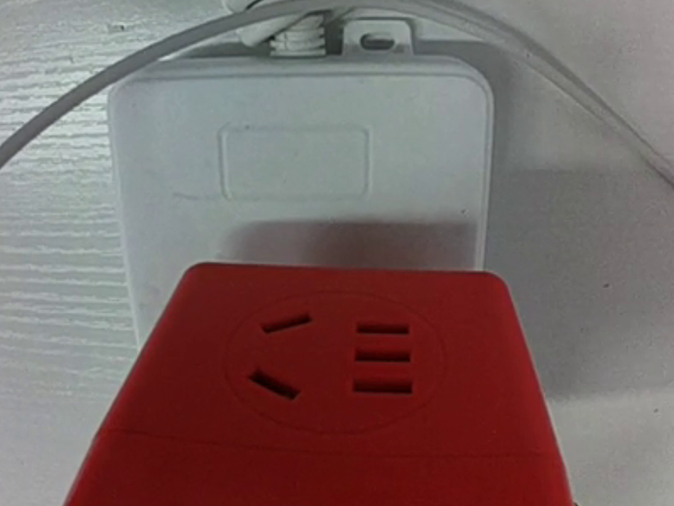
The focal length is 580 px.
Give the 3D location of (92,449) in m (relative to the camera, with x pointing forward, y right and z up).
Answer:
(0.063, -0.029, -0.024)

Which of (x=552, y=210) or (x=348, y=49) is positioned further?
(x=552, y=210)

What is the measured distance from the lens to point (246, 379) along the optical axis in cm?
7.4

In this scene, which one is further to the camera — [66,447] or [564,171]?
[66,447]

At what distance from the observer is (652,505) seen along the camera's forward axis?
187 millimetres

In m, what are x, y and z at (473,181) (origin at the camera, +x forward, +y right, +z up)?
(0.111, 0.027, 0.014)

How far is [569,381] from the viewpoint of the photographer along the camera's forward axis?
0.16 meters

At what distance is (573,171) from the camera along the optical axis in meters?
0.14

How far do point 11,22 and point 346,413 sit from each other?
13.1cm

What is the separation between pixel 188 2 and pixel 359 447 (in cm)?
10.9

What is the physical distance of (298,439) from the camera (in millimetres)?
65

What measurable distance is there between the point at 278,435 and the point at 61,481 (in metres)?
0.17

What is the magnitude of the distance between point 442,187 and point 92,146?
0.09m

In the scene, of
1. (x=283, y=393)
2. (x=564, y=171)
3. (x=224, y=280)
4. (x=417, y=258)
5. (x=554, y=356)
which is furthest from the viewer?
(x=554, y=356)

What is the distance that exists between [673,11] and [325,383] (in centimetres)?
12.7

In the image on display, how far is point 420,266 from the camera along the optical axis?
11.8cm

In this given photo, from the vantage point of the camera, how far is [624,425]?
17.1cm

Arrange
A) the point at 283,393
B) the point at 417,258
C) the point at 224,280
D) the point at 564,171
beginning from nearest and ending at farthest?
the point at 283,393
the point at 224,280
the point at 417,258
the point at 564,171

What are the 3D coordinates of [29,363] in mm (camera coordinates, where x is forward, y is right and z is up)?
(167, -98, -37)

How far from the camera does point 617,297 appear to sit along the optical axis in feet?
0.50

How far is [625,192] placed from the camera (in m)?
0.14

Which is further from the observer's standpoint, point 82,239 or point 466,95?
point 82,239
